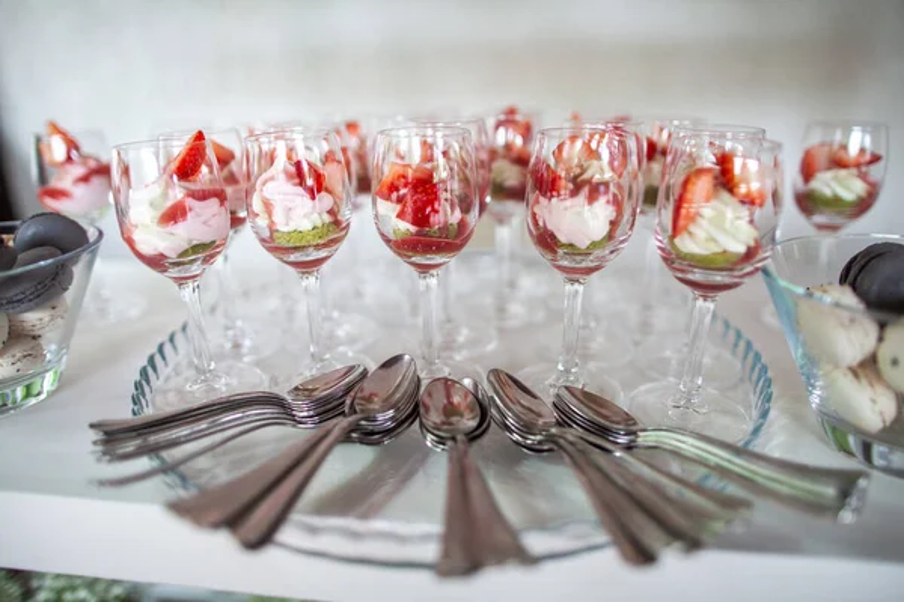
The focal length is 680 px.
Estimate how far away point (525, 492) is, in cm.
30.1
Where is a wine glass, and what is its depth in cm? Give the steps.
Pixel: (711, 259)
Endpoints: (690, 428), (729, 127)
Apparent size = sqrt((729 - 690)^2 + (428 - 127)^2) = 304 px
Physical size: about 15.0 cm
Depth = focal length * physical size / apparent size = 680 * 15.0 / 304 = 33.6 cm
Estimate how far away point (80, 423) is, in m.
0.363
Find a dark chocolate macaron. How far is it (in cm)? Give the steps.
Pixel: (50, 234)
Endpoints: (15, 234), (86, 234)
Apparent size = 86 - 15 = 71 px
Physical size: about 4.1 cm
Depth = focal length * physical size / apparent size = 680 * 4.1 / 71 = 39.3 cm
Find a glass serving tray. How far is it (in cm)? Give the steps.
Pixel: (416, 476)
Endpoints: (172, 485), (755, 440)
Apparent size = sqrt((755 - 172)^2 + (485 - 440)^2) = 585 px
Physical size: about 25.9 cm
Depth = focal length * physical size / apparent size = 680 * 25.9 / 585 = 30.1 cm
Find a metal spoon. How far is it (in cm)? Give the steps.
Pixel: (722, 456)
Endpoints: (553, 405), (861, 504)
Apparent size = sqrt((861 - 553)^2 + (504 - 405)^2) = 324 px
Physical size: about 13.5 cm
Depth = focal length * physical size / apparent size = 680 * 13.5 / 324 = 28.3 cm
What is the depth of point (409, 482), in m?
0.308
